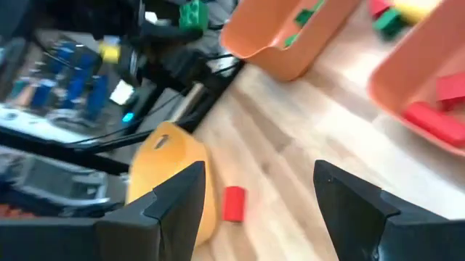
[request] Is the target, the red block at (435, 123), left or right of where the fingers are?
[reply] right
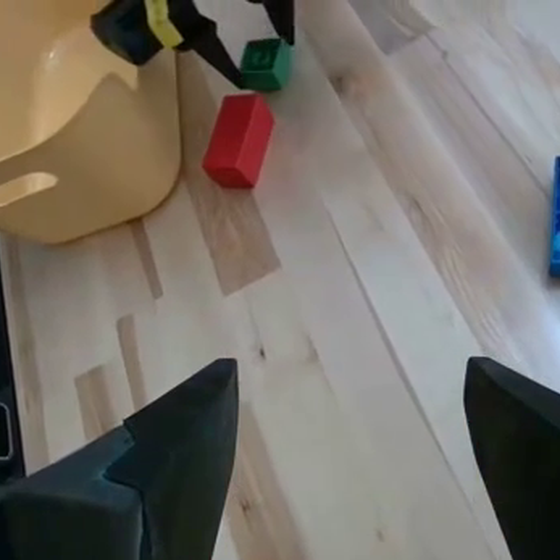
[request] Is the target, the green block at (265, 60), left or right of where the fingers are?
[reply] left
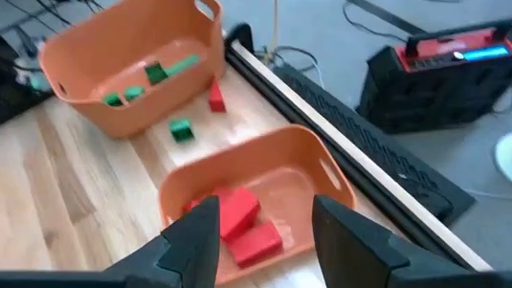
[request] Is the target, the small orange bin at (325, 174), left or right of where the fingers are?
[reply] right
